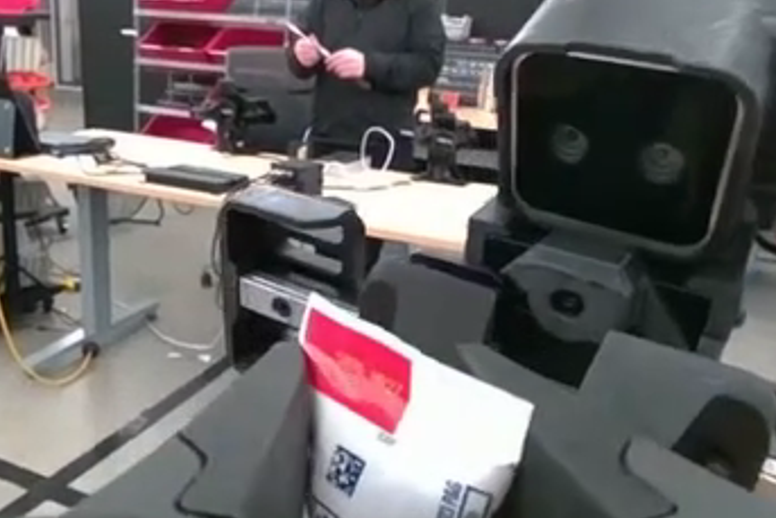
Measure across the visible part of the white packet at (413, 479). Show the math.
True size ~ 2.4 cm
Edges: (311, 476), (510, 482)
Apparent size = sqrt((510 - 311)**2 + (482 - 476)**2) = 199 px
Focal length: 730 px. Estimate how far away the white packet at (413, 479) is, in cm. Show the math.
Depth = focal length * true size / apparent size = 730 * 2.4 / 199 = 8.8 cm
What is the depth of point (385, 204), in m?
2.116
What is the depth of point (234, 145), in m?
2.755
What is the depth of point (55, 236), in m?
3.418
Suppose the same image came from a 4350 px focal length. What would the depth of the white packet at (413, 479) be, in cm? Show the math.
Depth = focal length * true size / apparent size = 4350 * 2.4 / 199 = 52.5 cm
